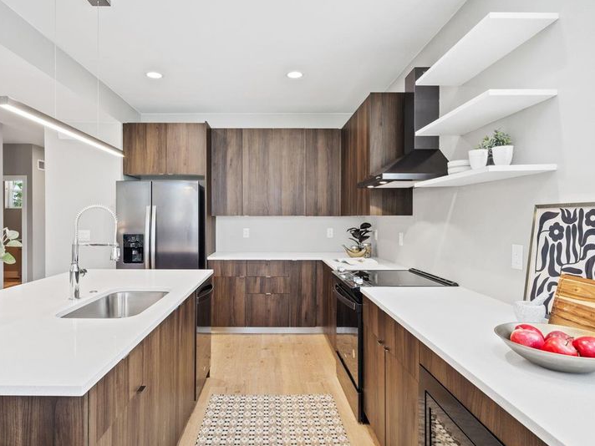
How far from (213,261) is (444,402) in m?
3.12

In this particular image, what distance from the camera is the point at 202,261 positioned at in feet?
13.0

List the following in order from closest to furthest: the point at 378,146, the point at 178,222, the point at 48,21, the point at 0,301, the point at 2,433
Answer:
the point at 2,433 < the point at 0,301 < the point at 48,21 < the point at 378,146 < the point at 178,222

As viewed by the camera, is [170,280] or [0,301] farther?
[170,280]

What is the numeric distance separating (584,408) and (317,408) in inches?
77.8

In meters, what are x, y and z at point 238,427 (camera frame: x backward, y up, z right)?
(-2.32, -1.30, -0.38)

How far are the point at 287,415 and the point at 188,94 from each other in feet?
10.4

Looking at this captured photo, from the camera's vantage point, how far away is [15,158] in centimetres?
680

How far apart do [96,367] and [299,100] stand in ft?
12.0

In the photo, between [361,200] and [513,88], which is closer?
[513,88]

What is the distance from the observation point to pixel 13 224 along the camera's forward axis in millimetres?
7375

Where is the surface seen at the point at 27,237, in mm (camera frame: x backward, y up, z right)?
(-6696, -280, -5163)

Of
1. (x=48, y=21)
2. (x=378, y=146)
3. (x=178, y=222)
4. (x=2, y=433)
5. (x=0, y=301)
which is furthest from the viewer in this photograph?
(x=178, y=222)

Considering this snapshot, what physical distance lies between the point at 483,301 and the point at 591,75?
3.62 ft

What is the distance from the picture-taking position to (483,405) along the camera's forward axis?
3.55 ft

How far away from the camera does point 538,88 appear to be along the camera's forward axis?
5.57 feet

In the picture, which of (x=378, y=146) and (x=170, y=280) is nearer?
(x=170, y=280)

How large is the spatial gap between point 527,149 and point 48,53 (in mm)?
3169

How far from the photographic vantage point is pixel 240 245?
4698mm

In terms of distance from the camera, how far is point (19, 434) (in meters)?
0.95

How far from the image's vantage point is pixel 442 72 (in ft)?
6.83

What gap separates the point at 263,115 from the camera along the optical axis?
459 centimetres

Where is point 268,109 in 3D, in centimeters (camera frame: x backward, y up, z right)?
(-446, 138, -36)
